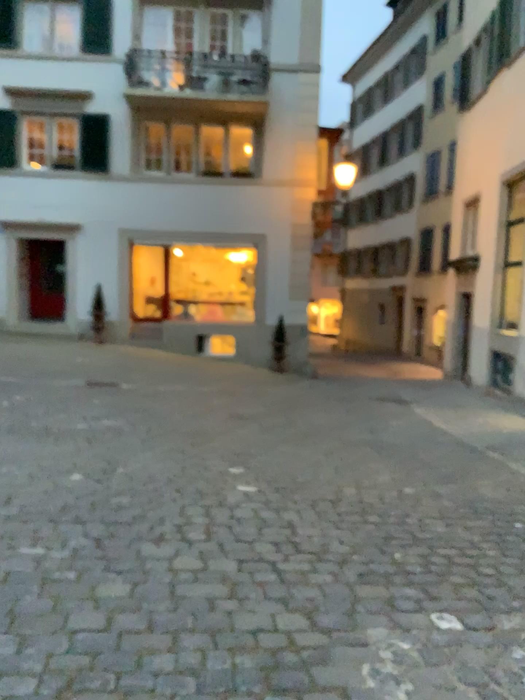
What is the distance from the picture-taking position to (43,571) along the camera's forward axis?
8.85 feet

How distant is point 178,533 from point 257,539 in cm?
45

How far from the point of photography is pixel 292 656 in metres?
2.20

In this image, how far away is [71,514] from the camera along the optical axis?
136 inches

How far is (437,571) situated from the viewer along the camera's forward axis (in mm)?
3117

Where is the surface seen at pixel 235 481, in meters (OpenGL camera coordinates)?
(-0.20, -1.05, -4.43)

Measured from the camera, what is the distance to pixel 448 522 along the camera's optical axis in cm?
395

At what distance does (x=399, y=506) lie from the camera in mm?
4223

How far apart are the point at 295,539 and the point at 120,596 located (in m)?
1.18

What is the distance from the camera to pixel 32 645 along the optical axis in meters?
2.15

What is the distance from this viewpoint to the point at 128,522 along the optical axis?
340cm

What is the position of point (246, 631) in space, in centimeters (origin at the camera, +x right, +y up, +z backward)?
(-6, -115, -234)

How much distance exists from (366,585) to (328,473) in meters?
2.03

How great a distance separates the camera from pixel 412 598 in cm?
277

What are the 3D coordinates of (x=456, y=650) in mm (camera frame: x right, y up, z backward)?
(790, -1248, -2377)
